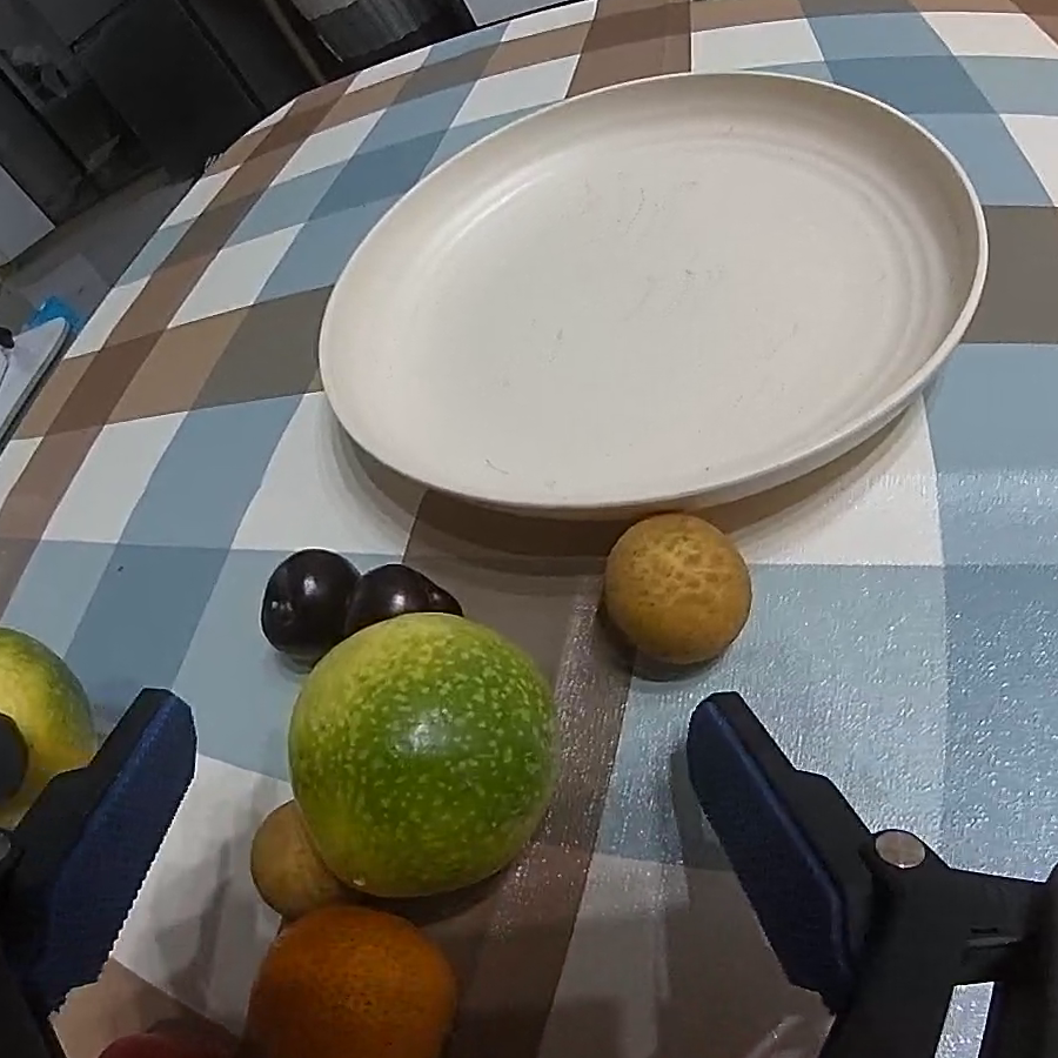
1. Work out which of the small tan fruit at (676, 589) and the plate at (663, 292) is closer to the camera.
a) the plate
b) the small tan fruit
b)
2. Give your best guess for how wide the green fruit at (421, 731) is.
a) 0.8 centimeters
b) 1.4 centimeters
c) 4.4 centimeters
d) 2.5 centimeters
c)
3. Say the depth of the green fruit at (421, 731).
a) 15.0 centimeters
b) 10.6 centimeters
b)
